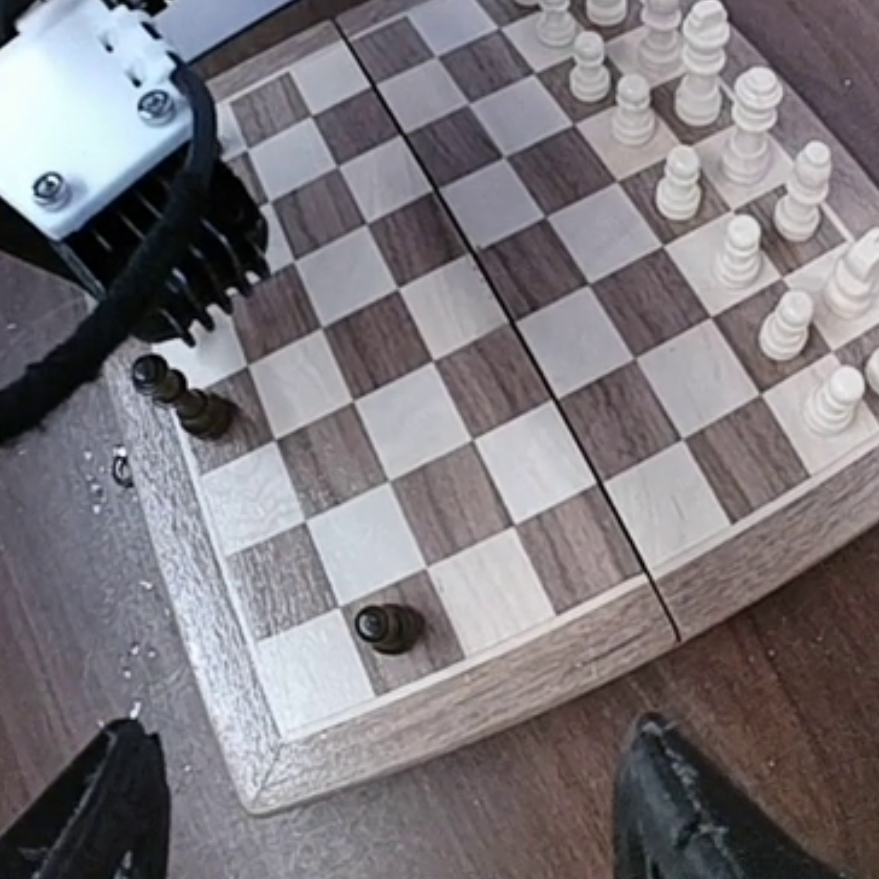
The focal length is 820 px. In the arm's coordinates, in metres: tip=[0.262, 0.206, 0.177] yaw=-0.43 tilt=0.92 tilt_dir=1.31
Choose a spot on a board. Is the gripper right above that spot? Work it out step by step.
Board: pixel (517, 426)
Going straight down, the gripper lands at: (493, 735)
Error right in the picture ≈ 0.012 m
Error up in the picture ≈ 0.094 m
Picture right, in the arm's axes = (cos(yaw), sin(yaw)) = (cos(-0.43), sin(-0.43)) = (0.909, -0.417)
Picture up, in the arm's axes = (-sin(yaw), cos(yaw)) = (0.417, 0.909)
Move = error right * picture right + error up * picture up = 0.012 * (0.909, -0.417) + 0.094 * (0.417, 0.909) = (0.050, 0.080) m
New position = tip + move = (0.262, 0.206) + (0.050, 0.080) = (0.312, 0.286) m
Distance to move = sqrt(0.050^2 + 0.080^2) = 0.094 m
Lined up (within 0.02 m)? 0.094 >= 0.02, so no
